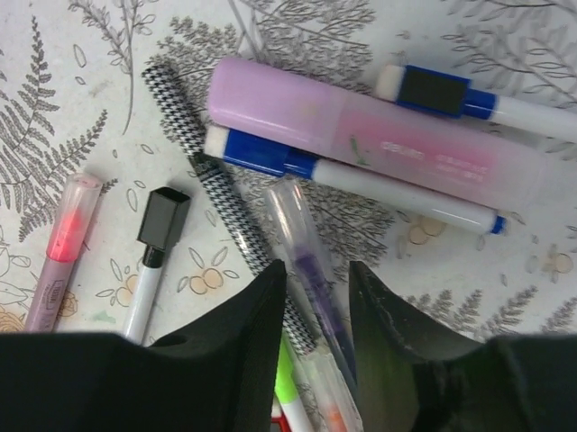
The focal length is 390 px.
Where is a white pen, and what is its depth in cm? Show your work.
Pixel: (242, 148)
Edge pixels: (205, 138), (503, 228)
Apparent span = sqrt((503 - 205)^2 + (228 - 138)^2) = 311 px
Physical span ≈ 11.3 cm
Depth = focal length * physical span / apparent span = 390 * 11.3 / 311 = 14.2 cm
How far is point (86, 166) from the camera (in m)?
0.17
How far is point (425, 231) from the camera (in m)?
0.15
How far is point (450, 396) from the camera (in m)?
0.04
